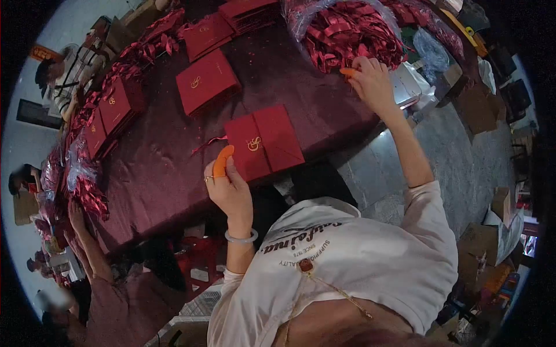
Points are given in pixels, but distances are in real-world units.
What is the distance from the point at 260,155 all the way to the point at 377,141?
3.470ft

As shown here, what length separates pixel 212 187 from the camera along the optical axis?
0.890ft

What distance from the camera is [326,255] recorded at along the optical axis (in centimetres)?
23.7

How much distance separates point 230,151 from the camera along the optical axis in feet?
0.942

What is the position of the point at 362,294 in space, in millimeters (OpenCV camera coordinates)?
(102, 134, 149)

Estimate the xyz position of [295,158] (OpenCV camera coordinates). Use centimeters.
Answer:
(4.8, -3.8, 36.5)

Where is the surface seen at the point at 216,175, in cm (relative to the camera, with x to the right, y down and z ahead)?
(-8.8, -0.2, 27.0)

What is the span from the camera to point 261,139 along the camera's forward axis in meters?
0.368

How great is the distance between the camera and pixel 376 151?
1063mm

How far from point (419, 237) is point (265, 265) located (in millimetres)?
244

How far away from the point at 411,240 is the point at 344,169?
3.170ft

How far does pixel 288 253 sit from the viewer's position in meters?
0.265

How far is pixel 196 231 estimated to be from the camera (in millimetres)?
991

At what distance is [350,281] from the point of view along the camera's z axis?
17.6cm

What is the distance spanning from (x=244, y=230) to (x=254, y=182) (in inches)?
21.60

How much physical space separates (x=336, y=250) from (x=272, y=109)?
1.007 feet

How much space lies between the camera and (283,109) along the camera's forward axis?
372 millimetres

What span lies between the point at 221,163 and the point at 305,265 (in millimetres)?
206
